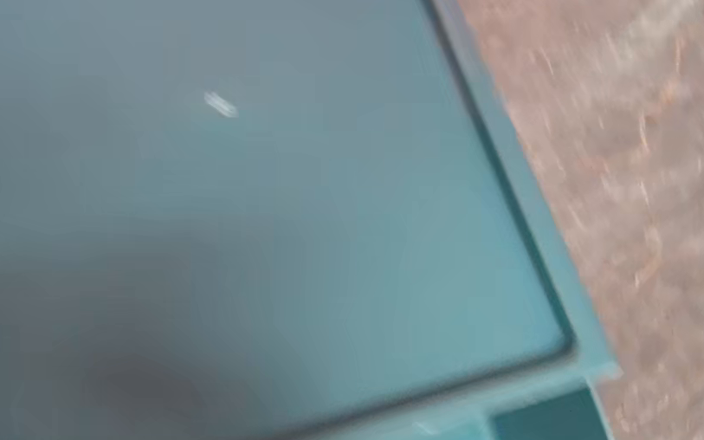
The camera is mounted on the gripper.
[request] Order the spot at (x=264, y=16) and the spot at (x=652, y=285) by distance to the camera: which is closest?
[reply] spot at (x=264, y=16)
[request] Which is closest to the camera between the spot at (x=571, y=13) and the spot at (x=394, y=399)?
[reply] spot at (x=394, y=399)
[request] Which of the spot at (x=240, y=436) or the spot at (x=682, y=358) is the shorter distance from the camera?
[reply] spot at (x=240, y=436)
[request] what depth is the spot at (x=335, y=378) at
(Unit: mm) Digits only.
[reply] 152
[request] Give me the direct distance from the spot at (x=240, y=436) to the spot at (x=571, y=13). (Unit: mm) Digits only.
[reply] 562
[request] What's the distance between the spot at (x=652, y=285) and the spot at (x=682, y=358) (mm)? Digits only.
[reply] 56
